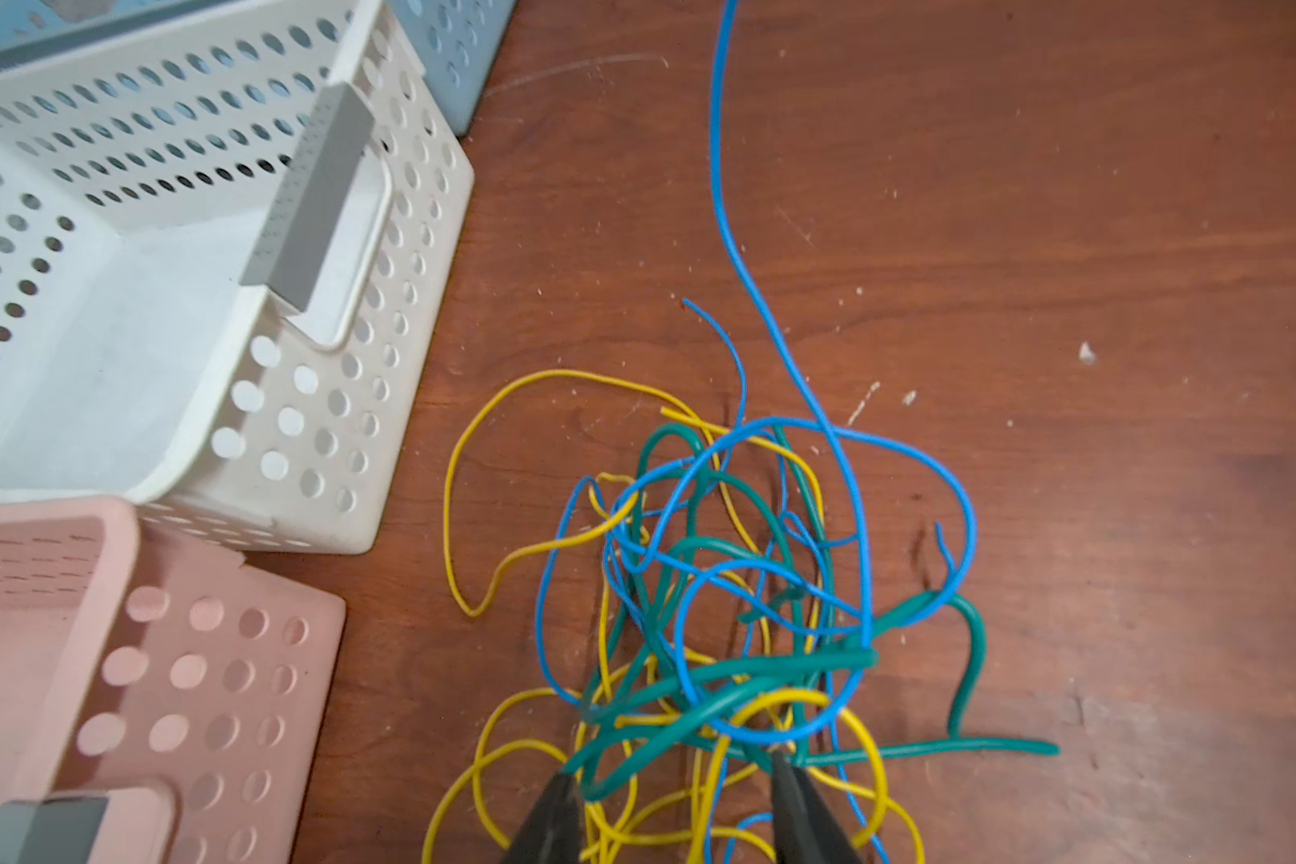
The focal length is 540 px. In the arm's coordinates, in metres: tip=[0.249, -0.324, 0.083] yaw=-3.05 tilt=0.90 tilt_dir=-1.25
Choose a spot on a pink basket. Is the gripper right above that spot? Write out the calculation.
Pink basket: pixel (129, 664)
Spot straight below the gripper: (727, 767)
Gap right in the image: about -0.139 m
Gap up in the image: about 0.022 m
Image right, in the arm's axes = (cos(yaw), sin(yaw)) = (cos(-3.05), sin(-3.05)) = (-0.996, -0.091)
Image up, in the arm's axes = (-sin(yaw), cos(yaw)) = (0.091, -0.996)
Move = gap right * image right + gap up * image up = -0.139 * (-0.996, -0.091) + 0.022 * (0.091, -0.996) = (0.140, -0.009) m
New position = tip + move = (0.249, -0.324) + (0.140, -0.009) = (0.389, -0.333) m
Length of the move = sqrt(0.140^2 + (-0.009)^2) = 0.140 m
Lined up (within 0.02 m)? 0.140 >= 0.02, so no
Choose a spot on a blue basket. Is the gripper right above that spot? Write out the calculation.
Blue basket: pixel (450, 17)
Spot straight below the gripper: (727, 767)
Gap right in the image: about -0.123 m
Gap up in the image: about 0.305 m
Image right, in the arm's axes = (cos(yaw), sin(yaw)) = (cos(-3.05), sin(-3.05)) = (-0.996, -0.091)
Image up, in the arm's axes = (-sin(yaw), cos(yaw)) = (0.091, -0.996)
Move = gap right * image right + gap up * image up = -0.123 * (-0.996, -0.091) + 0.305 * (0.091, -0.996) = (0.150, -0.293) m
New position = tip + move = (0.249, -0.324) + (0.150, -0.293) = (0.399, -0.617) m
Length of the move = sqrt(0.150^2 + (-0.293)^2) = 0.329 m
Lined up (within 0.02 m)? 0.329 >= 0.02, so no
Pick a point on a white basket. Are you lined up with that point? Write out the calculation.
White basket: pixel (140, 377)
Spot straight below the gripper: (727, 767)
Gap right in the image: about -0.312 m
Gap up in the image: about 0.167 m
Image right, in the arm's axes = (cos(yaw), sin(yaw)) = (cos(-3.05), sin(-3.05)) = (-0.996, -0.091)
Image up, in the arm's axes = (-sin(yaw), cos(yaw)) = (0.091, -0.996)
Move = gap right * image right + gap up * image up = -0.312 * (-0.996, -0.091) + 0.167 * (0.091, -0.996) = (0.326, -0.138) m
New position = tip + move = (0.249, -0.324) + (0.326, -0.138) = (0.575, -0.462) m
Length of the move = sqrt(0.326^2 + (-0.138)^2) = 0.354 m
Lined up (within 0.02 m)? 0.354 >= 0.02, so no
